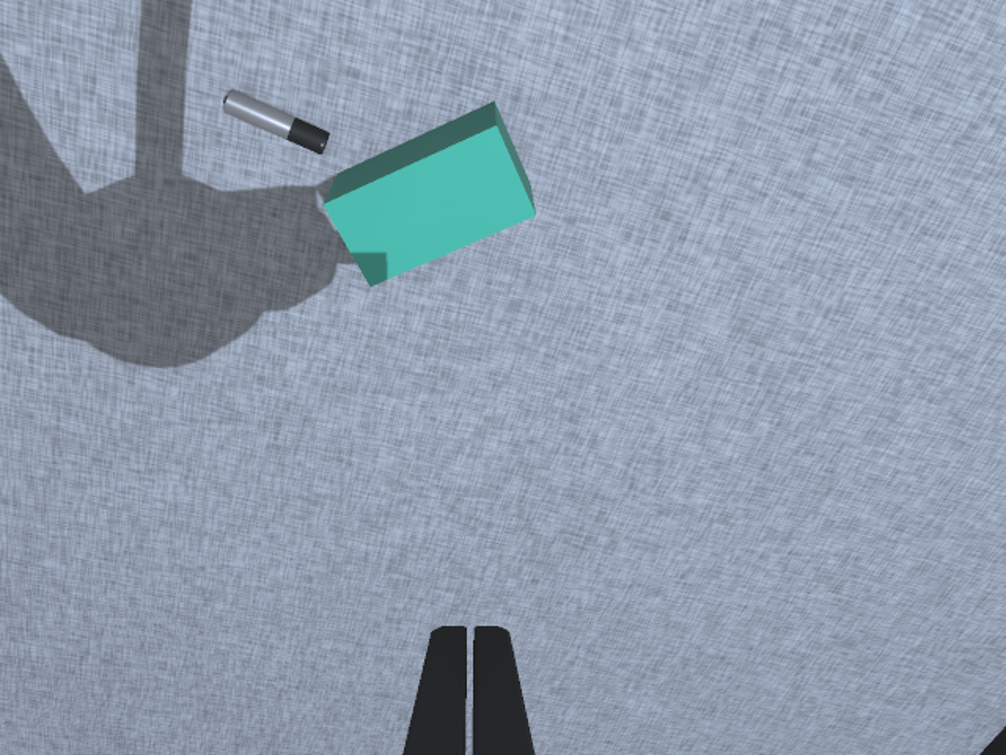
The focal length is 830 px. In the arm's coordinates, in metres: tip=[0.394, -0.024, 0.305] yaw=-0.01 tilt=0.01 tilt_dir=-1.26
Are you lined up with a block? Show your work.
Block: pixel (431, 195)
Spot straight below the gripper: (474, 107)
Offset right in the image ≈ -0.017 m
Offset up in the image ≈ -0.026 m
Image right, in the arm's axes = (cos(yaw), sin(yaw)) = (cos(-0.01), sin(-0.01)) = (1.000, -0.010)
Image up, in the arm's axes = (-sin(yaw), cos(yaw)) = (0.010, 1.000)
Move = offset right × image right + offset up × image up = -0.017 × (1.000, -0.010) + (-0.026) × (0.010, 1.000) = (-0.017, -0.026) m
Target = tip + move = (0.394, -0.024) + (-0.017, -0.026) = (0.377, -0.050) m
Length of the move = √((-0.017)² + (-0.026)²) = 0.031 m
Lined up (within 0.02 m)? 0.031 ≥ 0.02, so no
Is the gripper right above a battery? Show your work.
Battery: pixel (275, 121)
Spot straight below the gripper: (474, 107)
Offset right in the image ≈ -0.084 m
Offset up in the image ≈ -0.005 m
Image right, in the arm's axes = (cos(yaw), sin(yaw)) = (cos(-0.01), sin(-0.01)) = (1.000, -0.010)
Image up, in the arm's axes = (-sin(yaw), cos(yaw)) = (0.010, 1.000)
Move = offset right × image right + offset up × image up = -0.084 × (1.000, -0.010) + (-0.005) × (0.010, 1.000) = (-0.084, -0.004) m
Target = tip + move = (0.394, -0.024) + (-0.084, -0.004) = (0.310, -0.028) m
Length of the move = √((-0.084)² + (-0.004)²) = 0.084 m
Lined up (within 0.02 m)? 0.084 ≥ 0.02, so no
